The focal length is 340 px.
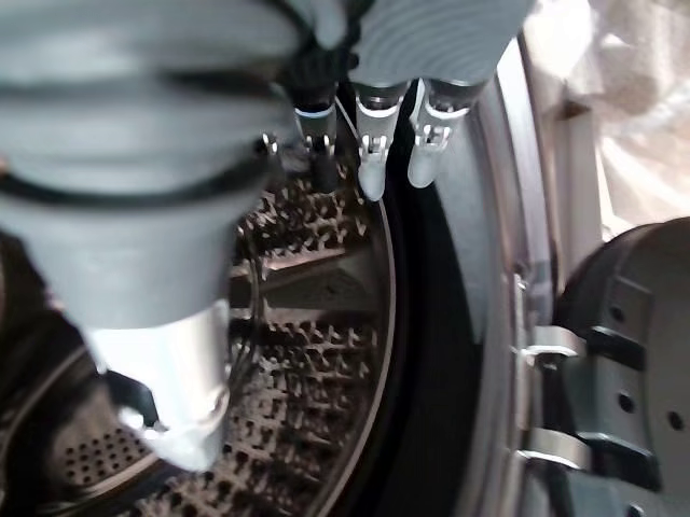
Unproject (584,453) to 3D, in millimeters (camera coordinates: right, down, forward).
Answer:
(98, 69, 130)

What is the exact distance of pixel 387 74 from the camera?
81 mm

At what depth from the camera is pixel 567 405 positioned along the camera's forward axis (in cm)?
15.2

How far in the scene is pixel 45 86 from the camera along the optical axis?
0.141 ft

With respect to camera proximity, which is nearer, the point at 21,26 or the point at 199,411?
the point at 21,26

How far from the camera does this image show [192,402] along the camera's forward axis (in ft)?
0.279

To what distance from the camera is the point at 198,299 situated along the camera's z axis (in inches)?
2.80

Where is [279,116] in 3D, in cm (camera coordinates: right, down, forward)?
(-0.9, -2.8, 6.1)

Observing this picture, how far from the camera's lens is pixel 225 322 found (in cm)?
8.2

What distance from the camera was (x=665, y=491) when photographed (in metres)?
0.137

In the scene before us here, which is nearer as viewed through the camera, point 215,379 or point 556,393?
point 215,379

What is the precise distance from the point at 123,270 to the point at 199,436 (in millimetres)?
55

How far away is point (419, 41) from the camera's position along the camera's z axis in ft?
0.243

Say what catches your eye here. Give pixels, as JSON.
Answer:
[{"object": "perforated steel drum", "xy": [314, 324]}, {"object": "door hinge", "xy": [550, 345]}]

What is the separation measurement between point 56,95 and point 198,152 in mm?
18

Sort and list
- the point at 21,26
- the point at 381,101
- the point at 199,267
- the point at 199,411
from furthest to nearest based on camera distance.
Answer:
the point at 381,101
the point at 199,411
the point at 199,267
the point at 21,26

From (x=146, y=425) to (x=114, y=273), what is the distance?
0.047 meters

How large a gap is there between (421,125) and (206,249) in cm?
10.4
